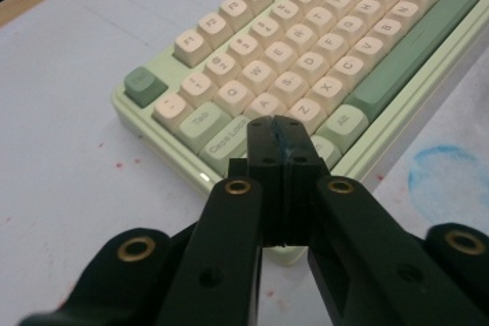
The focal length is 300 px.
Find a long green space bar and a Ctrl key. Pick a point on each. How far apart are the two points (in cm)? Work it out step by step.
Long green space bar: at (371, 96), depth ≈ 15.0 cm
Ctrl key: at (144, 85), depth ≈ 16.4 cm
Difference in the image plane ≈ 12.1 cm
Depth difference = 16.4 − 15.0 = 1.4 cm
Total distance = √(difference in the image plane² + depth difference²) = √(12.1² + 1.4²) = 12.2 cm
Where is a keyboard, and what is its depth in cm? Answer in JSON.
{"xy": [337, 61], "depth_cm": 17.0}
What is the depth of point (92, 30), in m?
0.262
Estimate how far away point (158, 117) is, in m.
0.158
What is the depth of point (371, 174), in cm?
16.1
